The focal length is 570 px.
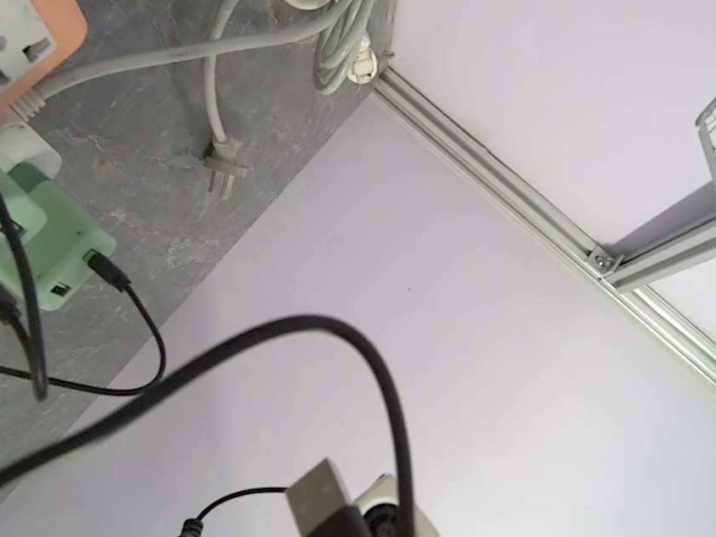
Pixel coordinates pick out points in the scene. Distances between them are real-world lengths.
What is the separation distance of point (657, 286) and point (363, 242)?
38.3cm

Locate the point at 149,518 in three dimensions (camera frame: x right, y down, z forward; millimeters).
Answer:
(-240, 271, 686)

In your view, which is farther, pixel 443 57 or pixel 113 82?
pixel 443 57

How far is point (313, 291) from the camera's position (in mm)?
733

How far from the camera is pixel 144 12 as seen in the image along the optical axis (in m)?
0.301

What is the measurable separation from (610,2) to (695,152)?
0.159m

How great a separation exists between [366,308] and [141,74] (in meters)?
0.451

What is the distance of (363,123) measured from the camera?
2.524 ft

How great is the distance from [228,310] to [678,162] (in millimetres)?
525

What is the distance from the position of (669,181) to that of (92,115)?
0.522 metres

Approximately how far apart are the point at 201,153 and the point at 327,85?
120mm

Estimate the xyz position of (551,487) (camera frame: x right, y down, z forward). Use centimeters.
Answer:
(24.5, 25.8, 71.6)

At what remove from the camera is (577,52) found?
51.8 centimetres

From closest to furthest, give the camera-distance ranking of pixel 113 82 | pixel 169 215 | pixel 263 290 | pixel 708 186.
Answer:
pixel 113 82
pixel 169 215
pixel 708 186
pixel 263 290

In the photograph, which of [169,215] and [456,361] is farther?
[456,361]

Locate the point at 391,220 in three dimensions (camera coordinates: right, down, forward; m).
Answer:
(0.046, -0.060, 0.755)

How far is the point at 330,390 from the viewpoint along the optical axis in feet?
2.352

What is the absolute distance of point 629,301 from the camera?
0.735 m

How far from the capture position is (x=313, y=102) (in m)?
0.582

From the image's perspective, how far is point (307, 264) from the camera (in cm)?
73.7

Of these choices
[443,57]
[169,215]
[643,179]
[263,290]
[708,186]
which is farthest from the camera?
[263,290]

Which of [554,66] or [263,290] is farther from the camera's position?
[263,290]

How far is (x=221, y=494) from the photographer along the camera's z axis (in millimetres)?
693
